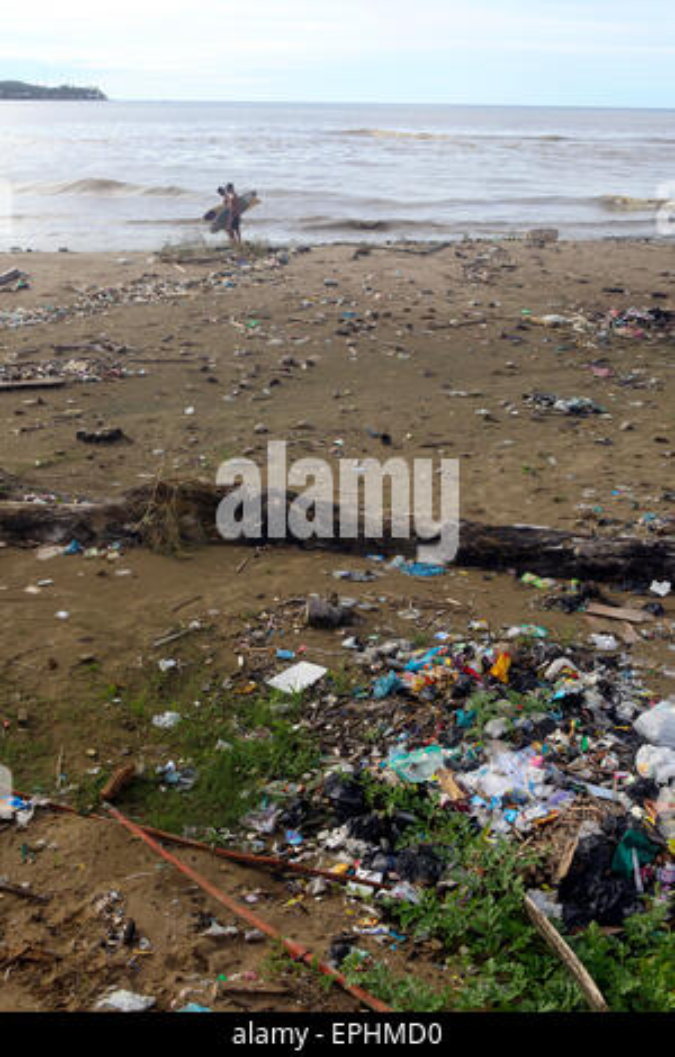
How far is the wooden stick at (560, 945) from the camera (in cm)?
208.6
